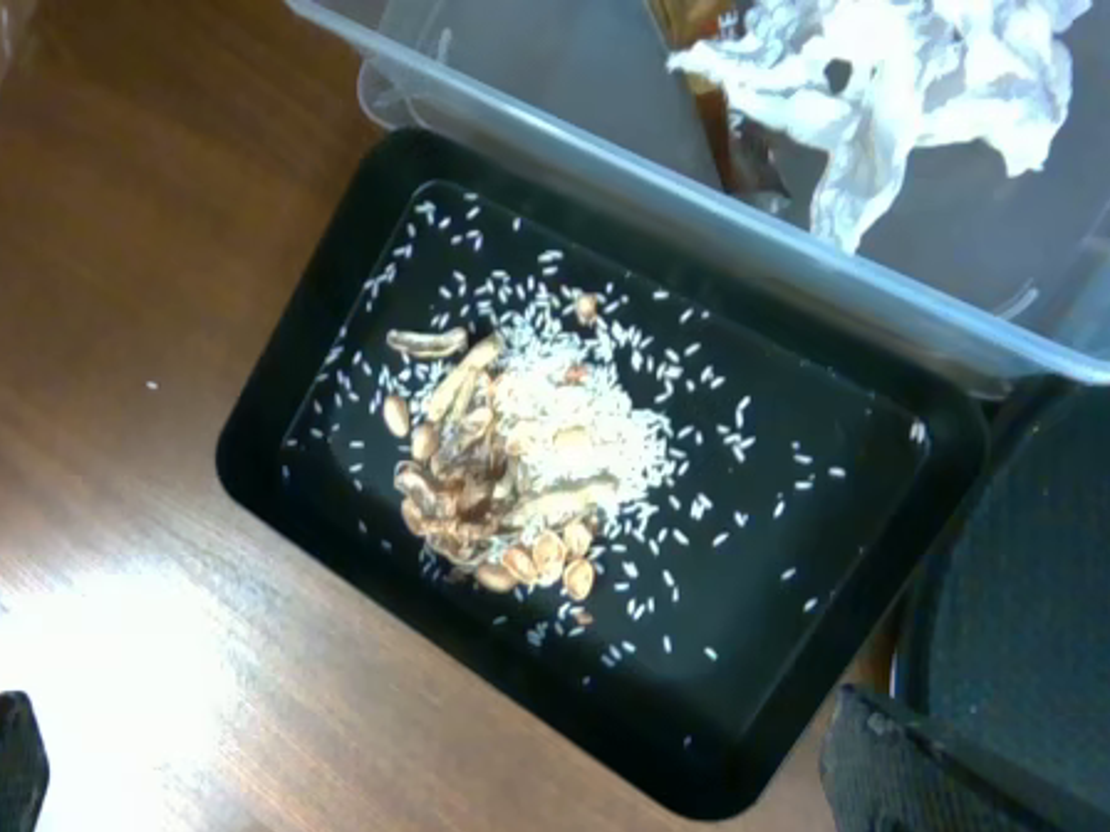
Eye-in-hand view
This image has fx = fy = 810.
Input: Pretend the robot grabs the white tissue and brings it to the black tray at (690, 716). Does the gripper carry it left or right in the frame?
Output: Left
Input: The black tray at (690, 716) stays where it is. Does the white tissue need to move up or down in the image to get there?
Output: Down
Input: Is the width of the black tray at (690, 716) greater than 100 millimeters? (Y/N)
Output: Y
